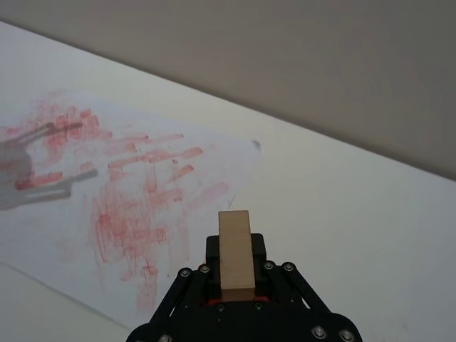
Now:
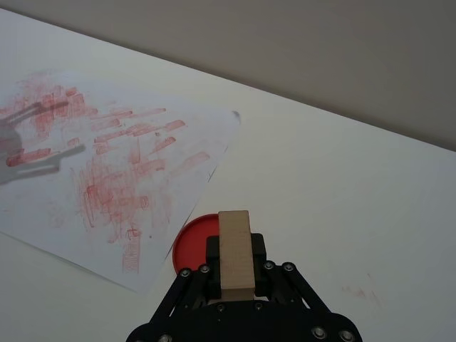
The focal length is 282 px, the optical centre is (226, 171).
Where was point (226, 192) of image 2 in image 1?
hidden
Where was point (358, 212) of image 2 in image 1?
[388, 255]
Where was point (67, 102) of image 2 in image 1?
[81, 124]
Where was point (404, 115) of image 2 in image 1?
[430, 152]
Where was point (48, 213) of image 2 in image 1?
[57, 244]
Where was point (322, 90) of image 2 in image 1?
[344, 123]
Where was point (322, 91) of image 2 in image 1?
[344, 124]
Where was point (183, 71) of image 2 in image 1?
[200, 97]
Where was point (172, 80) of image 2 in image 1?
[189, 105]
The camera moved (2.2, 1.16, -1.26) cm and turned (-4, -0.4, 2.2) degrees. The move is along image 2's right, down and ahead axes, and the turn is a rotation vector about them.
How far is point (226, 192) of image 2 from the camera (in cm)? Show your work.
Same point in image 1: hidden, so can't triangulate
Estimated depth ≈ 26.2 cm
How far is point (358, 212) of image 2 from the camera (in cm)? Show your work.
Same point in image 1: (388, 255)
Lens distortion: small
With the camera's turn undone = (388, 255) rotated by (4, 0.4, -2.2) degrees = (390, 228)
Disparity in x = 390 - 358 = 32 px
Pixels from centre = 390 - 226 = 164 px
Depth = (focal length × move right - pixels from centre × move ahead) / disparity = (282 × 2.2 - 164 × (-1.26)) / 32 = (620.4 - (-206.64)) / 32 = 827.04 / 32 = 25.8 cm
